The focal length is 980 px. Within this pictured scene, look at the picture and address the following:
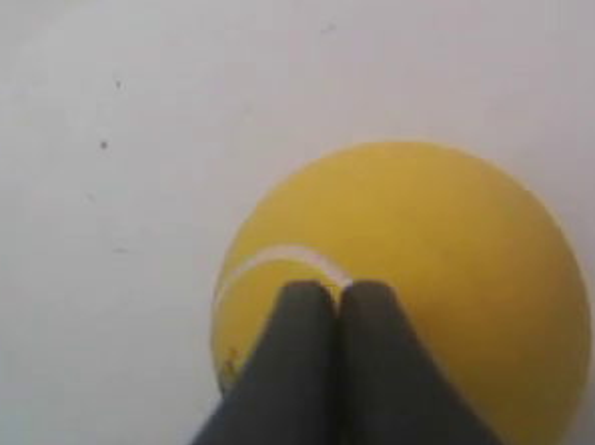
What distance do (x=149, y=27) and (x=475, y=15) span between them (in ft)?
0.215

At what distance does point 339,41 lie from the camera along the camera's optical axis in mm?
193

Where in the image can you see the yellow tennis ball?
(427, 237)

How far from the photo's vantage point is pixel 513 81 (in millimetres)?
187

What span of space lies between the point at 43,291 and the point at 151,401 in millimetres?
31

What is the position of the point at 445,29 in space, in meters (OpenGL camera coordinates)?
(0.029, 0.038, -0.190)

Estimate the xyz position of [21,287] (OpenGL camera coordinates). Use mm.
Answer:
(-55, -13, -202)

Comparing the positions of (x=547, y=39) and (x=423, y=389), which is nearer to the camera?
(x=423, y=389)

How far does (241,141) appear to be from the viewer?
0.641 feet

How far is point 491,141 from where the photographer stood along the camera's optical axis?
0.187 meters

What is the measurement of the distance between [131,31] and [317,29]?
38mm

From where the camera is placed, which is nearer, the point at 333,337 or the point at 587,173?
the point at 333,337

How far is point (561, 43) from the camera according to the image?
0.186 meters

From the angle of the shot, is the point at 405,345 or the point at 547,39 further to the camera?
the point at 547,39

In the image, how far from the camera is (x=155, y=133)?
19.8cm

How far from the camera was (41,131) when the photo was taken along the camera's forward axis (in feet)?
0.663

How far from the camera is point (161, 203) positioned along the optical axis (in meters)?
0.197

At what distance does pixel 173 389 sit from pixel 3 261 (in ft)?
0.143
